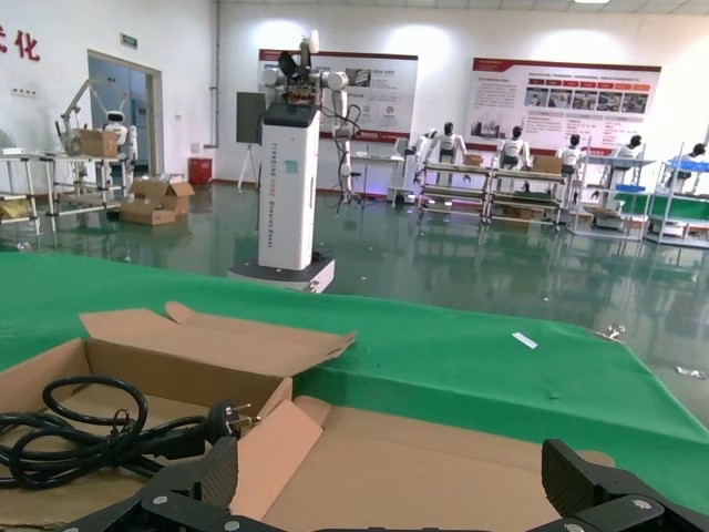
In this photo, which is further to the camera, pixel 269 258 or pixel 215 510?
pixel 269 258

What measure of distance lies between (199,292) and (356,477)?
1.727 feet

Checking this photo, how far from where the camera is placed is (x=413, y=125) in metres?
6.223

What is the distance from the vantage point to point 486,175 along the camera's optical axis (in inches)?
222.40

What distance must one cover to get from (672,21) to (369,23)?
3.887m

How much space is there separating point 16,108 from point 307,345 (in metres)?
5.333

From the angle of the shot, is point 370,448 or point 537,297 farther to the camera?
point 537,297

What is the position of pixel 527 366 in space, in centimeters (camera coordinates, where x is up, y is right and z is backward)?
(-13.4, 23.4, -59.3)

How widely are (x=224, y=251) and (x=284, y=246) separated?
1.452 metres

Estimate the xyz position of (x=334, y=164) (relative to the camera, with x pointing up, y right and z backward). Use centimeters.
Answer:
(146.3, -32.2, -611.4)

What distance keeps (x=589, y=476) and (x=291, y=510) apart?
261 mm

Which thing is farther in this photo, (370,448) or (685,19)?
(685,19)

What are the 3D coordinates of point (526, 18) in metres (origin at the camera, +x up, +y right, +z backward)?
(3.328, 2.258, -5.710)

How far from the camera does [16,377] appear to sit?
40.9 centimetres

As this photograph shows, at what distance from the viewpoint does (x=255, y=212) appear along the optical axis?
214.58 inches

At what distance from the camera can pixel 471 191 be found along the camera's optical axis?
19.241 ft

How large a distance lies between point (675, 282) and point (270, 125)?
3.794 meters

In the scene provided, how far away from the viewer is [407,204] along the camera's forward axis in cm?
628.4

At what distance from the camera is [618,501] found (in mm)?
105

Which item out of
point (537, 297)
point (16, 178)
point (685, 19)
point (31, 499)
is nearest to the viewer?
point (31, 499)

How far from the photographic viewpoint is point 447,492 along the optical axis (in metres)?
0.364

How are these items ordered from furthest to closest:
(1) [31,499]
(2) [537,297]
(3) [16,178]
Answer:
(3) [16,178]
(2) [537,297]
(1) [31,499]

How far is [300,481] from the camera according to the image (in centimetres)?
35.6
